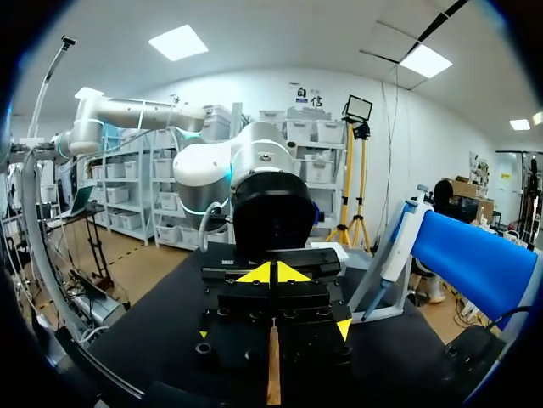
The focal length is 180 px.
The spot at pixel 381,291: less than 1.2 ft from camera?
(A) No
(B) Yes
Answer: (B)
in the picture how much farther away the spot at pixel 417,179 is than the spot at pixel 219,54
(A) 1.4 ft
(B) 3.0 ft
Answer: (A)
what depth is the spot at pixel 226,76 at
(A) 1.2 ft
(B) 2.2 ft
(C) 7.1 ft
(D) 3.9 ft
Answer: (C)
At what distance from the camera does the spot at pixel 325,98 appear?
(A) 6.9 ft
(B) 14.4 ft
(C) 3.4 ft
(D) 1.6 ft
Answer: (A)
